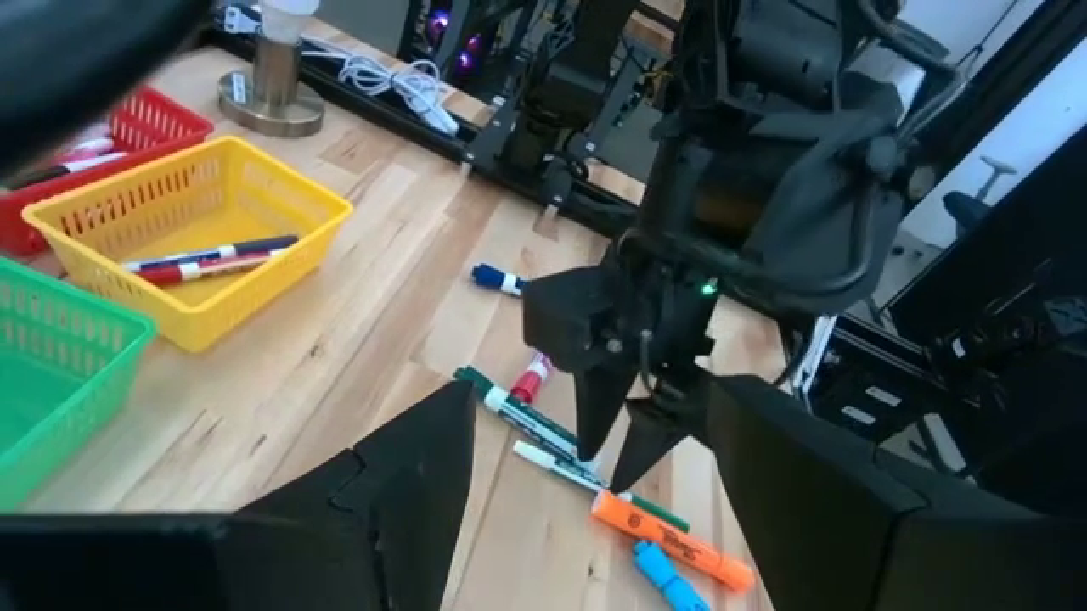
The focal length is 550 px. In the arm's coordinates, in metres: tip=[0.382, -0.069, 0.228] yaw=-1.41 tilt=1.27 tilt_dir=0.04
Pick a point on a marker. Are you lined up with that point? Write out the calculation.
Marker: pixel (148, 263)
Spot straight below the gripper: below the picture
Gap right in the picture: about -0.212 m
Gap up in the picture: about 0.222 m
Picture right, in the arm's axes = (cos(yaw), sin(yaw)) = (cos(-1.41), sin(-1.41)) = (0.160, -0.987)
Picture up, in the arm's axes = (-sin(yaw), cos(yaw)) = (0.987, 0.160)
Move = gap right * picture right + gap up * picture up = -0.212 * (0.160, -0.987) + 0.222 * (0.987, 0.160) = (0.185, 0.245) m
New position = tip + move = (0.382, -0.069) + (0.185, 0.245) = (0.567, 0.176) m
Length of the move = sqrt(0.185^2 + 0.245^2) = 0.307 m
Lined up (within 0.02 m)? 0.307 >= 0.02, so no
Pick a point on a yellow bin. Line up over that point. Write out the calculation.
Yellow bin: pixel (216, 196)
Spot straight below the gripper: below the picture
Gap right in the picture: about -0.209 m
Gap up in the picture: about 0.308 m
Picture right, in the arm's axes = (cos(yaw), sin(yaw)) = (cos(-1.41), sin(-1.41)) = (0.160, -0.987)
Picture up, in the arm's axes = (-sin(yaw), cos(yaw)) = (0.987, 0.160)
Move = gap right * picture right + gap up * picture up = -0.209 * (0.160, -0.987) + 0.308 * (0.987, 0.160) = (0.271, 0.256) m
New position = tip + move = (0.382, -0.069) + (0.271, 0.256) = (0.653, 0.187) m
Length of the move = sqrt(0.271^2 + 0.256^2) = 0.373 m
Lined up to begin with (within 0.02 m)? 0.373 >= 0.02, so no
